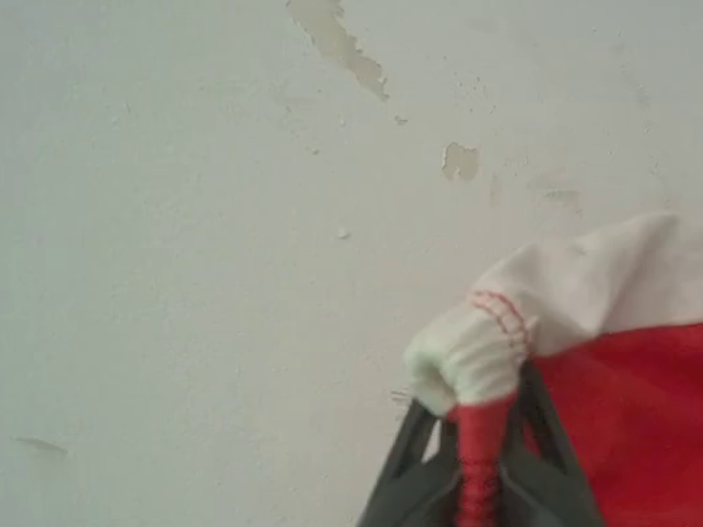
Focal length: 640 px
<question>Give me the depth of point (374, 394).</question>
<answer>24.4 cm</answer>
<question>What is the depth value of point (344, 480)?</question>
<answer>24.0 cm</answer>
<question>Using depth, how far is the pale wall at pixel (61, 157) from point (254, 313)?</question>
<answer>8.1 cm</answer>
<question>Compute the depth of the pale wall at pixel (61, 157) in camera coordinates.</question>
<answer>24.1 cm</answer>
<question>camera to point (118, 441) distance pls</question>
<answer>23.7 cm</answer>
